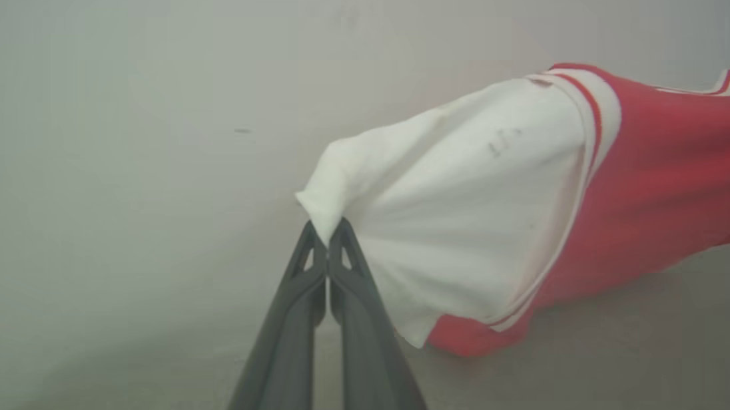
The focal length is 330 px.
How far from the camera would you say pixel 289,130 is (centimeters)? 32.5
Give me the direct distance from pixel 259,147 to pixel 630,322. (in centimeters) 40.3
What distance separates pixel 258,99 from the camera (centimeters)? 30.4
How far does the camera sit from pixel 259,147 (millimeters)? 326
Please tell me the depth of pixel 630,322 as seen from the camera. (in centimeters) 32.1
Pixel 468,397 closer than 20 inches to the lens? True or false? True.
